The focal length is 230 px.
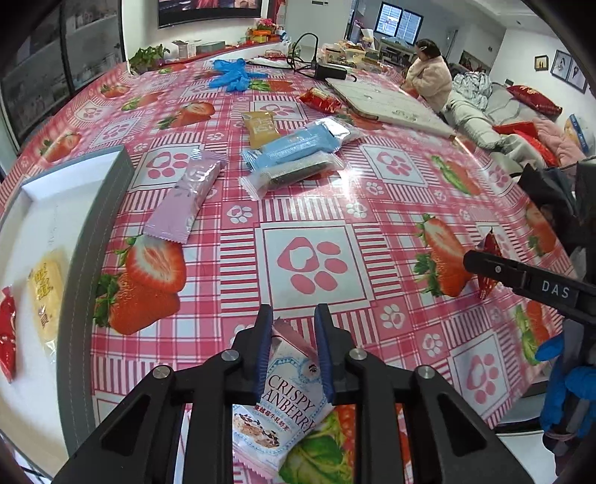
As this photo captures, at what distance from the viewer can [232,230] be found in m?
0.161

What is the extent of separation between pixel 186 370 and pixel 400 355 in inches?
4.95

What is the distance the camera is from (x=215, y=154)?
0.183 metres

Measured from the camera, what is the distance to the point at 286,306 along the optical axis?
0.138 metres

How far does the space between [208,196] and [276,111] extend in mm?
181

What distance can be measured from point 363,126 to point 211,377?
33.3 centimetres

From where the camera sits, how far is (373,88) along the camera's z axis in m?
0.380

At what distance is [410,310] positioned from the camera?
145 millimetres

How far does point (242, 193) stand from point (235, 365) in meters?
0.141

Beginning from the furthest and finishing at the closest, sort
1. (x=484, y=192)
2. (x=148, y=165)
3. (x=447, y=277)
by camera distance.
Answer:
1. (x=484, y=192)
2. (x=148, y=165)
3. (x=447, y=277)

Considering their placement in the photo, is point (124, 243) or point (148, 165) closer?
point (124, 243)

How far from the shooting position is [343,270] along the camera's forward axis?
0.510 ft

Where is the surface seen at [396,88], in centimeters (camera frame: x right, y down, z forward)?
(28.1, -45.0, 45.3)

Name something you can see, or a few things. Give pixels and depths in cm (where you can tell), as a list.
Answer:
- grey tray (89,238)
- yellow snack (47,294)
- white cranberry crisp packet (285,402): 9.2 cm
- red snack (8,335)
- worktop (373,209): 18.9 cm

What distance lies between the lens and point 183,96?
0.287m

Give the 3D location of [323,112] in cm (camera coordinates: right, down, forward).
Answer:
(4.4, -20.3, 28.1)

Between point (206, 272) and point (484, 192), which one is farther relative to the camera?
point (484, 192)

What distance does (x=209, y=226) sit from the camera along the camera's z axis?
0.525 ft
